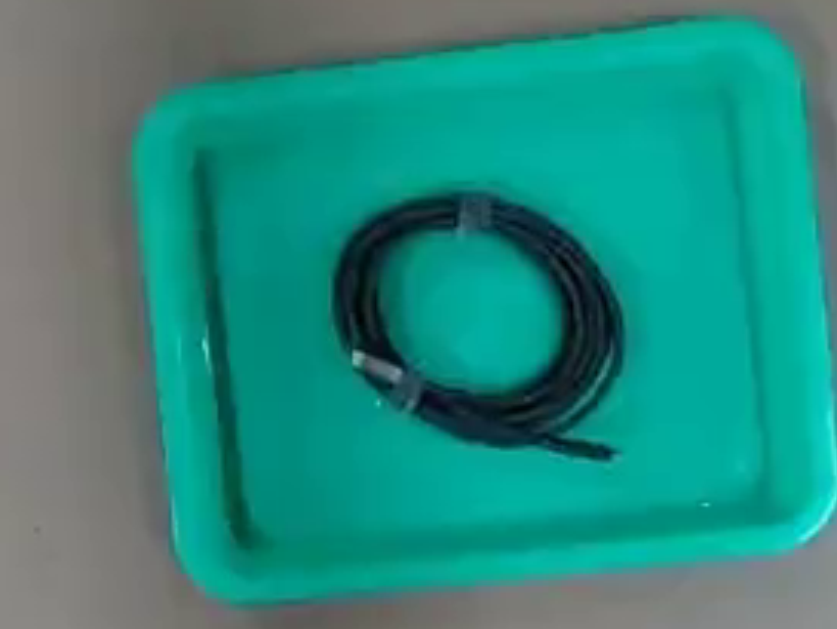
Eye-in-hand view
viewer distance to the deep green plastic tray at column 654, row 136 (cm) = 60.9
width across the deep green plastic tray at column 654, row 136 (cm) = 33.3
